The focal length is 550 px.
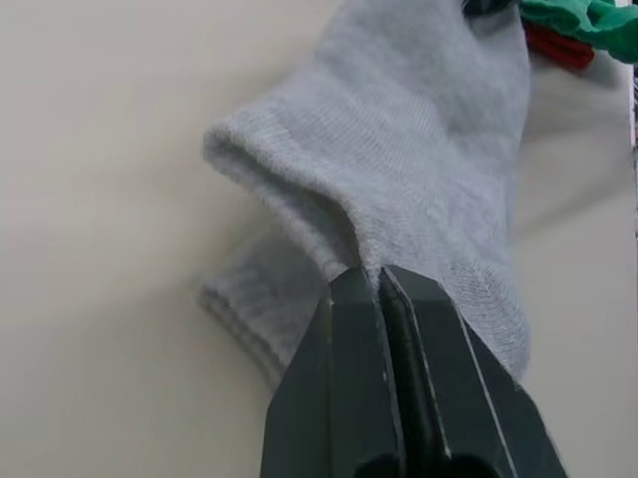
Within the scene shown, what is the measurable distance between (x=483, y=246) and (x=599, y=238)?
10.6cm

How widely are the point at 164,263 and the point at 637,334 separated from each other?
161 mm

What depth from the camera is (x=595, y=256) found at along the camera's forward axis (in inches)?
8.35

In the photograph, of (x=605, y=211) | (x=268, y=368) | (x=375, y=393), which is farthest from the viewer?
(x=605, y=211)

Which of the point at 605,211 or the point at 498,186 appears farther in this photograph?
the point at 605,211

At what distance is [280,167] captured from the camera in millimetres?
110

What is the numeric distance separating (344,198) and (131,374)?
0.060 meters

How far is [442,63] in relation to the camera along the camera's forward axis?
0.586 ft

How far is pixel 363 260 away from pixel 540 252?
0.122 metres

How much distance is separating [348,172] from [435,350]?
63mm

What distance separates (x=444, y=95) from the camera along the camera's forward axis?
0.577 feet

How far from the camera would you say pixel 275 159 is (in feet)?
0.363

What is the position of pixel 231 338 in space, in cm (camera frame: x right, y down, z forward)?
(-2.1, 2.4, 13.2)

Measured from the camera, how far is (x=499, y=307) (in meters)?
0.132

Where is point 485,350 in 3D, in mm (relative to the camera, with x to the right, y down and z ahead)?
(21, 14, 71)

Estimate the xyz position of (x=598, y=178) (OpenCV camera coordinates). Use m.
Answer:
(0.127, -0.027, 0.252)

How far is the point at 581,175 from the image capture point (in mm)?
247

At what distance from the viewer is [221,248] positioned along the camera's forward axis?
0.150 meters

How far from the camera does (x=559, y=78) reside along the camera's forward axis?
1.023ft

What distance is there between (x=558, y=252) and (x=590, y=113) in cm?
12.8

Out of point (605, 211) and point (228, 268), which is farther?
point (605, 211)

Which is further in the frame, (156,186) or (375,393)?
(156,186)

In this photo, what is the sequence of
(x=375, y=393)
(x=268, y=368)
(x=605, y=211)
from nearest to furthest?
1. (x=375, y=393)
2. (x=268, y=368)
3. (x=605, y=211)
